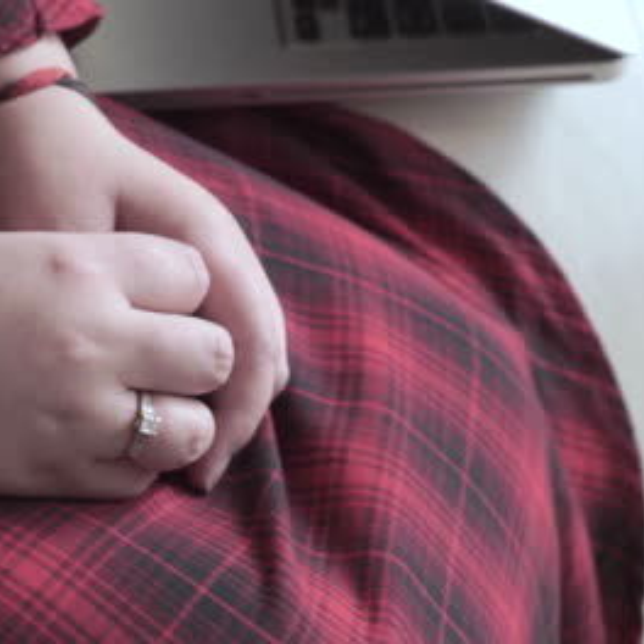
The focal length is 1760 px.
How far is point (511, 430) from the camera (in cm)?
62.9
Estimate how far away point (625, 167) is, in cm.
77.9
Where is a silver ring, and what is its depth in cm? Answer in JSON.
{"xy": [145, 423], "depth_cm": 55.2}
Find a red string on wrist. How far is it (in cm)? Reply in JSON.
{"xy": [3, 96], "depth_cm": 62.2}
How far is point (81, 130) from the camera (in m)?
0.61
